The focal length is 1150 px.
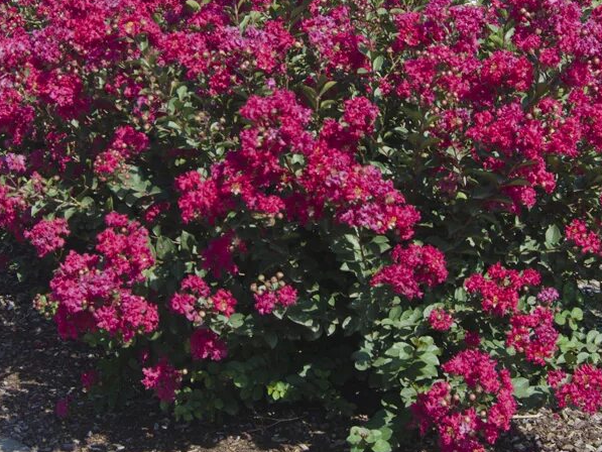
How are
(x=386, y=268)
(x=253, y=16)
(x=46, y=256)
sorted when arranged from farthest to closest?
(x=46, y=256) > (x=253, y=16) > (x=386, y=268)

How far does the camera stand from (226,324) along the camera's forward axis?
10.4ft

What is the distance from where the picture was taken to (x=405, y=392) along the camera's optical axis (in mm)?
3142

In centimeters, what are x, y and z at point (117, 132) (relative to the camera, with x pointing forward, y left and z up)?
(325, 52, 27)

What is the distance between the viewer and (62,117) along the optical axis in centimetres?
341

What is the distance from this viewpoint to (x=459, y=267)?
3.30 meters

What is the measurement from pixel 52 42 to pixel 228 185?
2.52 feet

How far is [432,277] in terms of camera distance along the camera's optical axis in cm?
307

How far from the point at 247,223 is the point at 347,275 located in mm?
426

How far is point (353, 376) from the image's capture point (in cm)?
388

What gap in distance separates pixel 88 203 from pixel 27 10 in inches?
51.9

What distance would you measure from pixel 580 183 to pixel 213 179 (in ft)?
3.42

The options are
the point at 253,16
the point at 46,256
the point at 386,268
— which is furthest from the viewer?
the point at 46,256

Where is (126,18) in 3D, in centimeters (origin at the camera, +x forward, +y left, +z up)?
(316, 49, 58)

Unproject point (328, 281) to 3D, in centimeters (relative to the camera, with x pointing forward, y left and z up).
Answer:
(365, -8, -17)

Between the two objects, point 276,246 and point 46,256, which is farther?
point 46,256

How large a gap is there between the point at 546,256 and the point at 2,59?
5.67ft

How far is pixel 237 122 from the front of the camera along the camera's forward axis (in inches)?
129

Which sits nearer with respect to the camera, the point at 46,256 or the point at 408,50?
the point at 408,50

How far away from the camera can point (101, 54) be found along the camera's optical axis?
3215 millimetres

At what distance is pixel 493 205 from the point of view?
3105 mm

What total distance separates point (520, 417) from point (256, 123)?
1481 mm

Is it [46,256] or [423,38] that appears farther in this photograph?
[46,256]
